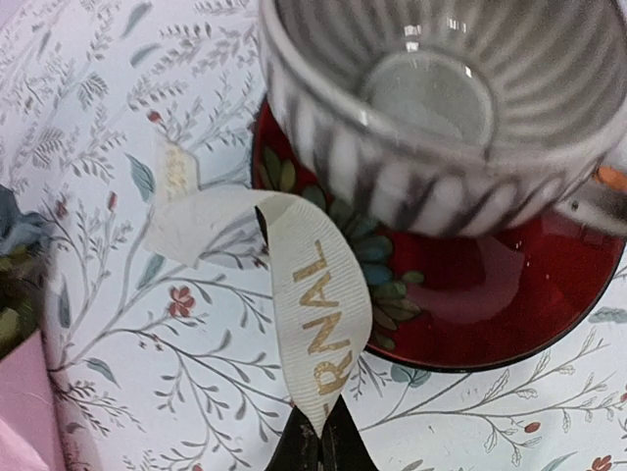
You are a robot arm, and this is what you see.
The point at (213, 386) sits 13.8 cm from the camera.
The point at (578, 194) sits 8.5 cm from the camera.
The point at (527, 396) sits 11.4 cm from the camera.
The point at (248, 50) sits 14.8 cm from the camera.
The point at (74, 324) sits 15.6 cm from the camera.
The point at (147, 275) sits 14.8 cm from the camera.
